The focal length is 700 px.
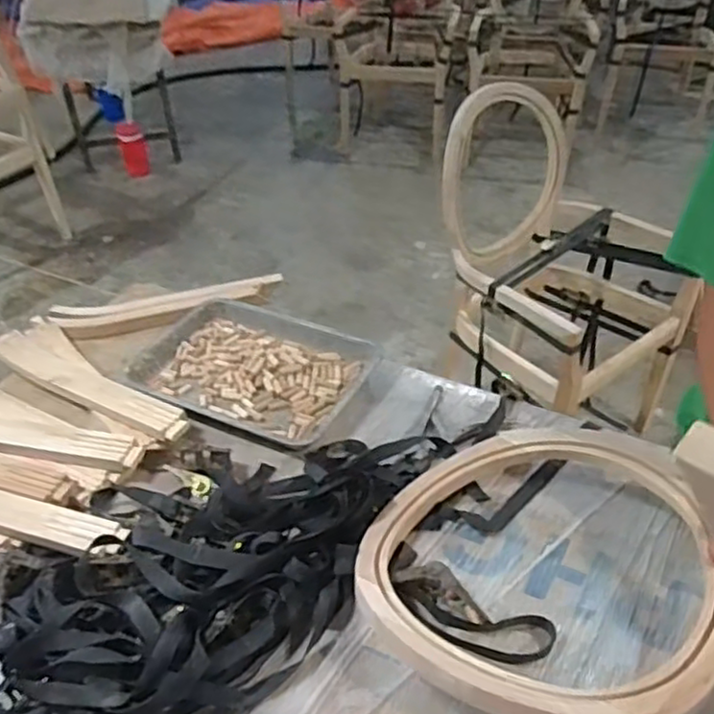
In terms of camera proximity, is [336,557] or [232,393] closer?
[336,557]

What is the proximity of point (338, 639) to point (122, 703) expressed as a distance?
0.261m

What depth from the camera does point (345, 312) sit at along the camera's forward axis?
2.785 metres

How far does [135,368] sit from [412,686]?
29.46 inches

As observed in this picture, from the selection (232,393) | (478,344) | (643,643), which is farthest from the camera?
(478,344)

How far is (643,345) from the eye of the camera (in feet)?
6.313

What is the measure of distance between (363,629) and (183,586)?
234mm

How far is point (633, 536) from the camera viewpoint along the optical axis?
3.119 ft

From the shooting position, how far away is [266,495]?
3.325 feet

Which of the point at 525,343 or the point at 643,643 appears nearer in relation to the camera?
the point at 643,643

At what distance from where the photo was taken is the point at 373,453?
3.522 feet

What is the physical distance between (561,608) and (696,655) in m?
0.176

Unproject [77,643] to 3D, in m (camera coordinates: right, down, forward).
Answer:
(-0.330, 0.341, 0.774)

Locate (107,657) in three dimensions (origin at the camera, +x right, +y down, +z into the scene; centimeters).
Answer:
(-29.1, 35.3, 76.2)

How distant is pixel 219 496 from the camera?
0.960m

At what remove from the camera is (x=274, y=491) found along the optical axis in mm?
1018

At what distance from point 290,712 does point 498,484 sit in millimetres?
460

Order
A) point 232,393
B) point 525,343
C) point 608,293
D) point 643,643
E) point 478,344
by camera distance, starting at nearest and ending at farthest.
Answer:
point 643,643 < point 232,393 < point 478,344 < point 608,293 < point 525,343

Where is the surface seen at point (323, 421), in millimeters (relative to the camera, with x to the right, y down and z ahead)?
(-55, 115, 1116)

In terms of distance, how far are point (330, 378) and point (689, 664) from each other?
28.12 inches

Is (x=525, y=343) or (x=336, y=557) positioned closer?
(x=336, y=557)

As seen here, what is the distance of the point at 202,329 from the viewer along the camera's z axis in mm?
1337

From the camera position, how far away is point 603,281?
2.159 metres
